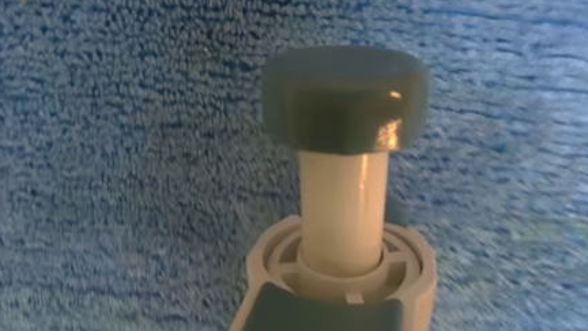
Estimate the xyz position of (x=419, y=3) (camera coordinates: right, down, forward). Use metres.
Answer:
(0.029, -0.038, 0.103)

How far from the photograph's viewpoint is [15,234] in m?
0.130

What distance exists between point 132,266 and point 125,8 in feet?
0.231

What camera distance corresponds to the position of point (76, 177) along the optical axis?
0.404 feet

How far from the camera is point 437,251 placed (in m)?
0.122

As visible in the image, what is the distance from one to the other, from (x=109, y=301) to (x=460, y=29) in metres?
0.125

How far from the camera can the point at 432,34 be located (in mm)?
104

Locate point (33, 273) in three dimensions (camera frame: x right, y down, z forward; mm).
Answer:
(-77, 32, 134)

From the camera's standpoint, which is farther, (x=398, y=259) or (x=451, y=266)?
(x=451, y=266)

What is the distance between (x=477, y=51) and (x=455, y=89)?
10mm

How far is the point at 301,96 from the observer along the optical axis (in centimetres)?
6.8

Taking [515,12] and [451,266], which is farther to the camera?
[451,266]

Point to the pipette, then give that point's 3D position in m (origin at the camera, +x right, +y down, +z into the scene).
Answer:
[346, 97], at (0.008, -0.010, 0.066)

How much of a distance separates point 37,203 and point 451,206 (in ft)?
0.375

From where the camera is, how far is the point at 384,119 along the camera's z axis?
0.068 meters

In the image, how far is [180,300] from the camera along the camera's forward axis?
13.3 cm

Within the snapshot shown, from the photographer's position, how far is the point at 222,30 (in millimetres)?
108

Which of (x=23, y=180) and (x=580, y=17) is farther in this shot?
(x=23, y=180)
